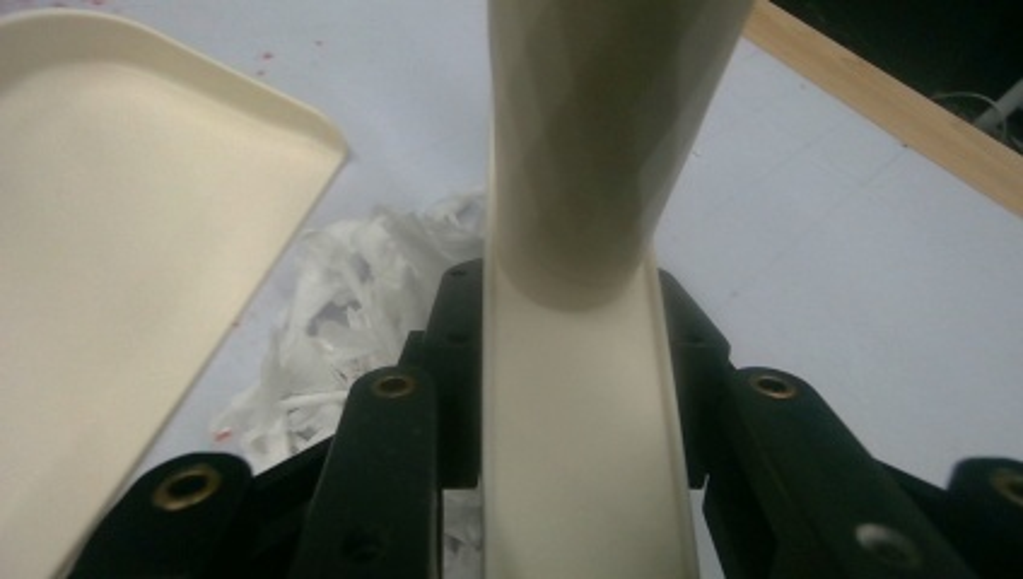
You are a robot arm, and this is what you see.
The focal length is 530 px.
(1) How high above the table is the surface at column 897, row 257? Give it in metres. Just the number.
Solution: 0.000
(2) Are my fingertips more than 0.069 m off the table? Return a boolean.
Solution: False.
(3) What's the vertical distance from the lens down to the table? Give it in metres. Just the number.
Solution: 0.147
